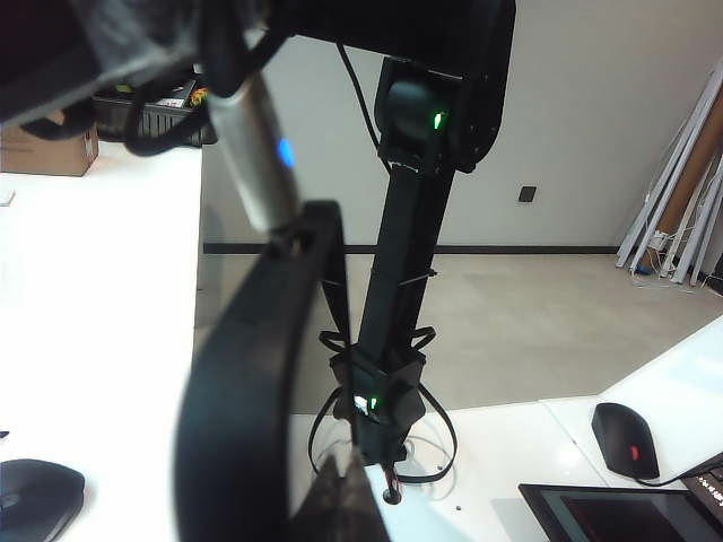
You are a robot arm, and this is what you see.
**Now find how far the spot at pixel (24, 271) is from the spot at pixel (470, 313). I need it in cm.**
176.3

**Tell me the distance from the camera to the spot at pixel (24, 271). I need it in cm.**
78.5

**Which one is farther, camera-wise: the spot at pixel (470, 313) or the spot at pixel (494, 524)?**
spot at pixel (470, 313)

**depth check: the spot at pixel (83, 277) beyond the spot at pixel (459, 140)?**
yep

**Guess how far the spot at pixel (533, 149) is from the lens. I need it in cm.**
250.5

